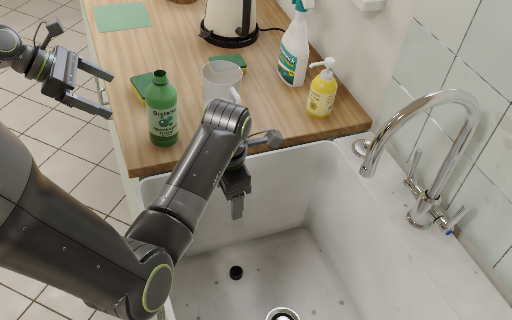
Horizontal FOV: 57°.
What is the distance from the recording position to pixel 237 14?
1.338 meters

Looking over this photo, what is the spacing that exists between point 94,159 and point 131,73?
1.047 meters

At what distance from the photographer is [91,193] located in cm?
206.0

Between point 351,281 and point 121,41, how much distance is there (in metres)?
0.924

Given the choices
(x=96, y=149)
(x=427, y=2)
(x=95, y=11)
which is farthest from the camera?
(x=96, y=149)

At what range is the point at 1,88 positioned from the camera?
249.9 cm

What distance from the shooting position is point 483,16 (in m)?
0.826

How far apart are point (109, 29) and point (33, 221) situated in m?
1.147

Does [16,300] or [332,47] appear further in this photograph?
[16,300]

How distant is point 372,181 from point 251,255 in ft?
1.306

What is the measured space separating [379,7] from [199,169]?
2.161ft

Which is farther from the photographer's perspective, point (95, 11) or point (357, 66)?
point (95, 11)

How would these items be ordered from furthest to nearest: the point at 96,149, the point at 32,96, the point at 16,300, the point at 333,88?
the point at 32,96 → the point at 96,149 → the point at 16,300 → the point at 333,88

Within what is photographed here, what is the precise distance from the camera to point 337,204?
118.1 centimetres

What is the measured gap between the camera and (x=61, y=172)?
212.8 cm

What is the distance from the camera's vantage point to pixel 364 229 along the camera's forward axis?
108.4 cm

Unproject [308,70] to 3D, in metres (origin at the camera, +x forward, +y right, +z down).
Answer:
(1.354, 0.151, -0.257)

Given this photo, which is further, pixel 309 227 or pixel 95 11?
pixel 95 11

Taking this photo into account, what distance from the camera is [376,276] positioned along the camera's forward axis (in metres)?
1.069

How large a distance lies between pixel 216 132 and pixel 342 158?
49.7cm

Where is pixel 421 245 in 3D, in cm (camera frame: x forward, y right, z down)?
(95.5, 33.5, 17.3)

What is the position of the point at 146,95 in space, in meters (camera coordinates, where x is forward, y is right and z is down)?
(0.997, -0.231, -0.136)

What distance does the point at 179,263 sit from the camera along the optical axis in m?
1.229
